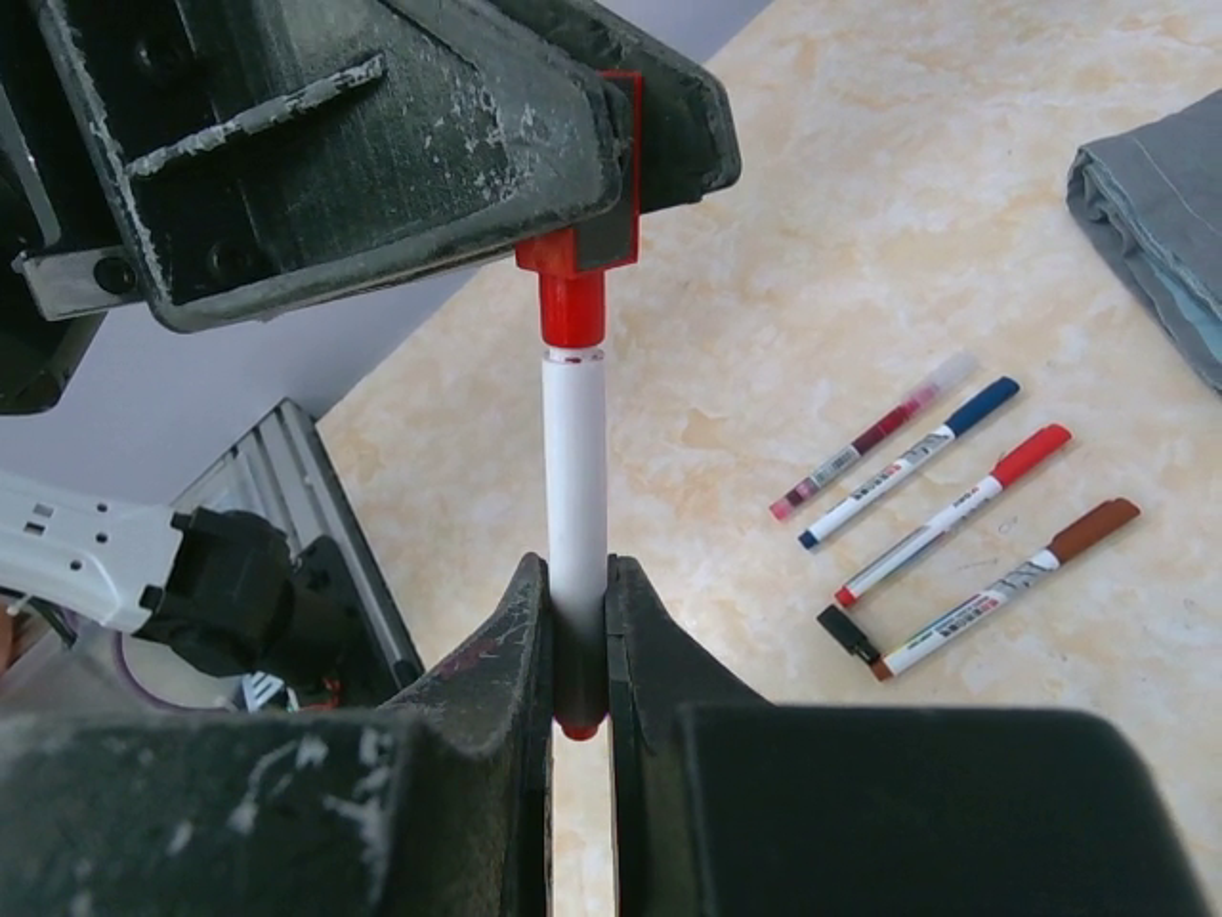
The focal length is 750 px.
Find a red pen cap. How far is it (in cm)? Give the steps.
Pixel: (1045, 440)
Endpoints: (997, 478), (1064, 428)
Span in the image = sqrt((1064 - 997)^2 + (478 - 428)^2) = 84 px
Real span: about 4.1 cm
Depth = focal length * real span / span in the image = 750 * 4.1 / 84 = 36.6 cm
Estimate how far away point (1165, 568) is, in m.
0.329
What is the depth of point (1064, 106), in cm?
48.0
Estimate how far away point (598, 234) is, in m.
0.090
